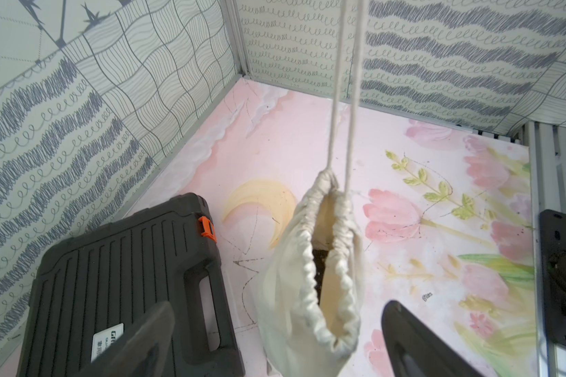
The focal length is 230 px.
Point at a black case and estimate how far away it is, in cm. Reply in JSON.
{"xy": [143, 261], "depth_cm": 35.6}
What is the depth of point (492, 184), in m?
0.435
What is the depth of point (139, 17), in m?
0.431
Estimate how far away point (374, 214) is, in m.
0.432
